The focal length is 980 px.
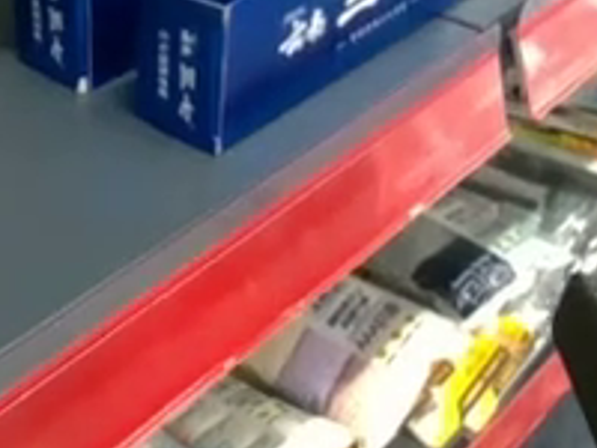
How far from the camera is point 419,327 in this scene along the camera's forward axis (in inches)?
31.48

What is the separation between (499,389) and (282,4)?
22.57 inches

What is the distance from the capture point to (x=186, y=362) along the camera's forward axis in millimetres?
302

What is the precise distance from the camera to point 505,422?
84.8 centimetres

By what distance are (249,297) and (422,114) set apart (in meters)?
0.113

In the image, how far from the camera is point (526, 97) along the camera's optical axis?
0.457 meters

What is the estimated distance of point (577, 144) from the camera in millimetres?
1141

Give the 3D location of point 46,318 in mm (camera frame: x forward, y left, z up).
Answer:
(268, 71, -26)

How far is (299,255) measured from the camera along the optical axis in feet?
1.117

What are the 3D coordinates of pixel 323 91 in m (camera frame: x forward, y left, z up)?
(0.383, -0.008, 0.049)

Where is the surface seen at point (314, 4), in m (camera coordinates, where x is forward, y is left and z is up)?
(0.354, -0.004, 0.074)

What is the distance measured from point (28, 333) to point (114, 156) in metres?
0.092

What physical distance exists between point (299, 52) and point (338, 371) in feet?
1.526

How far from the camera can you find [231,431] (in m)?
0.741

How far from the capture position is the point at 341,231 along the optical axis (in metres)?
0.359

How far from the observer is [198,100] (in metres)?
0.334

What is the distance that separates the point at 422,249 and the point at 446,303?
0.056m
